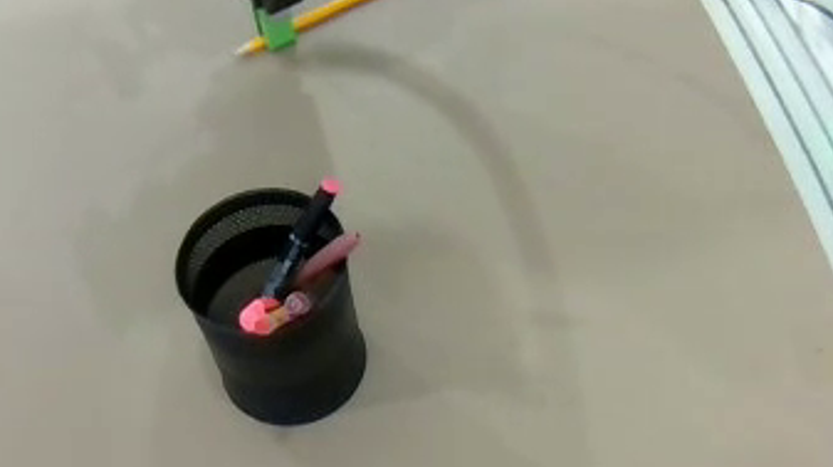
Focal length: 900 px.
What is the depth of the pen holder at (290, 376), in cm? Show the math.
Actual size ≈ 12.5 cm
Edge pixels: (224, 200), (325, 415)
Size in pixels = √((325 - 224)² + (415 - 200)²) = 238 px
Depth = focal length · actual size / size in pixels = 900 · 12.5 / 238 = 47.3 cm
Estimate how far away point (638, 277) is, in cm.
49.8
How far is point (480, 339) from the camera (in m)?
0.49
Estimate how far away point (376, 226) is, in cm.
54.2
